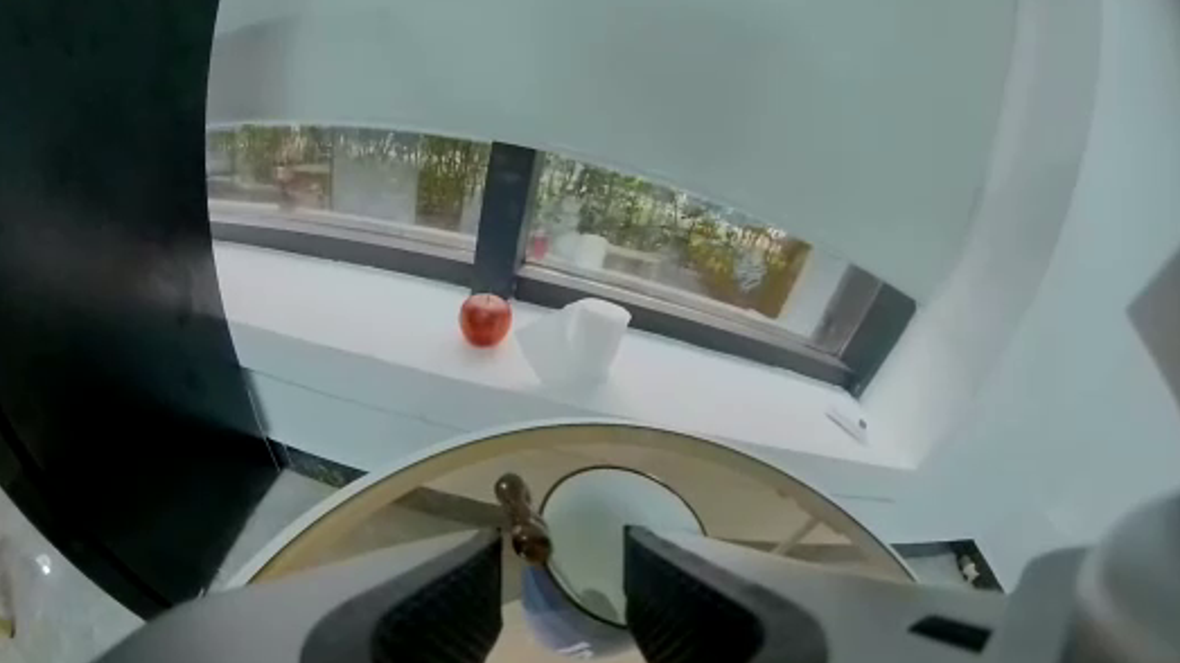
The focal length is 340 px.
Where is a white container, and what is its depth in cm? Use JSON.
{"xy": [592, 339], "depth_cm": 48.6}
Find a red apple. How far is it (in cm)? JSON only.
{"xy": [486, 321], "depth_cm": 48.4}
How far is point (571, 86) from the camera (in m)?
0.399
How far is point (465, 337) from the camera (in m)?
0.499
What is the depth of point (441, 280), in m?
0.661
